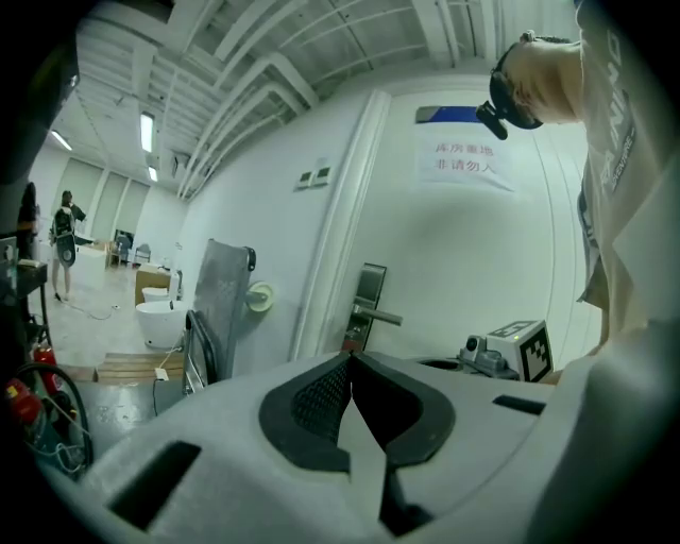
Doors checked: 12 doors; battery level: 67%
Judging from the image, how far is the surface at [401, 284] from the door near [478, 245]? 222 mm.
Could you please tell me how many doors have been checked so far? So far, 12 doors have been checked.
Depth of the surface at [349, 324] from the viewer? 454 mm.
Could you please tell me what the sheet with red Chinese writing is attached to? The sheet with red writing is on the white door.
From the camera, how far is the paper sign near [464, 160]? 359 mm.
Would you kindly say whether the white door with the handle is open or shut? The white door is shut.
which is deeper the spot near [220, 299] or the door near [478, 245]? The spot near [220, 299].
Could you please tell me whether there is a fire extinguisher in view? Yes, there is a red fire extinguisher on the left side of the photo.
